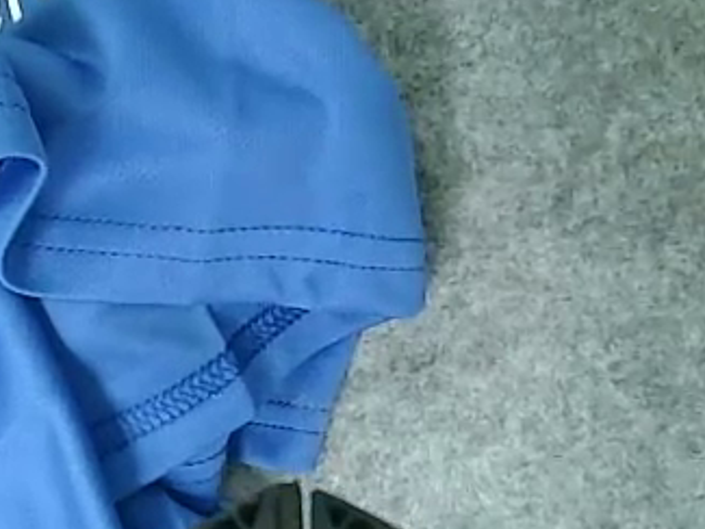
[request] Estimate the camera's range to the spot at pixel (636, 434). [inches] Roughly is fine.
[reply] The spot at pixel (636, 434) sits about 10 in away.
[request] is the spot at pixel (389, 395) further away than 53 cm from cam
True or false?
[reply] false
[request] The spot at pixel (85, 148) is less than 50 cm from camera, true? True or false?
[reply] true
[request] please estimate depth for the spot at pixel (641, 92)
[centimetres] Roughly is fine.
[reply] 24 cm.
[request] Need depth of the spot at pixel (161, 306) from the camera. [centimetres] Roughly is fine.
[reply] 21 cm or so.
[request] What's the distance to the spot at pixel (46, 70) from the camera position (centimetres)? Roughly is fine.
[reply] It's about 20 cm away.
